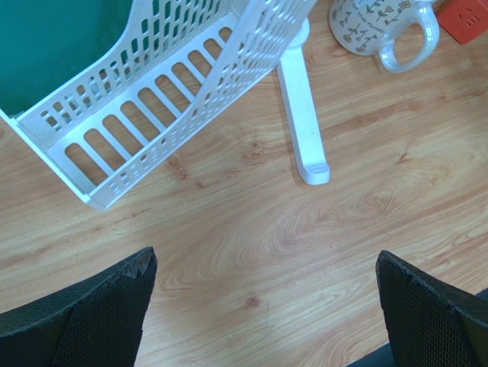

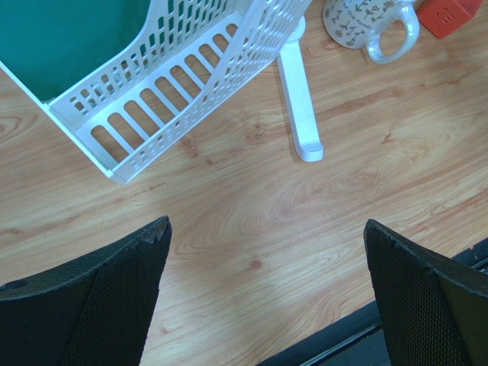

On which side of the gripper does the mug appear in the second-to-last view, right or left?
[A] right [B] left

A

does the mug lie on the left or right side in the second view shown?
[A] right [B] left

A

